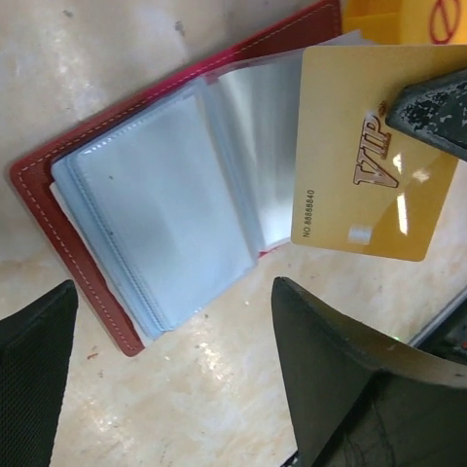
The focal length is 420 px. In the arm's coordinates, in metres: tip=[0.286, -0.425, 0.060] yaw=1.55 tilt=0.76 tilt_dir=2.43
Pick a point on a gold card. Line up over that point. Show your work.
Gold card: pixel (375, 177)
Where the gripper would land: (140, 261)
Offset right in the picture ≈ 0.071 m
Offset up in the picture ≈ 0.037 m
Picture right, in the arm's axes = (cos(yaw), sin(yaw)) = (cos(1.55), sin(1.55)) = (0.021, 1.000)
Picture up, in the arm's axes = (-sin(yaw), cos(yaw)) = (-1.000, 0.021)
Move = offset right × picture right + offset up × picture up = 0.071 × (0.021, 1.000) + 0.037 × (-1.000, 0.021) = (-0.036, 0.072) m
Target = tip + move = (0.286, -0.425) + (-0.036, 0.072) = (0.250, -0.353) m
Distance to move = √((-0.036)² + 0.072²) = 0.080 m
Lined up before moving (within 0.02 m)? 0.080 ≥ 0.02, so no
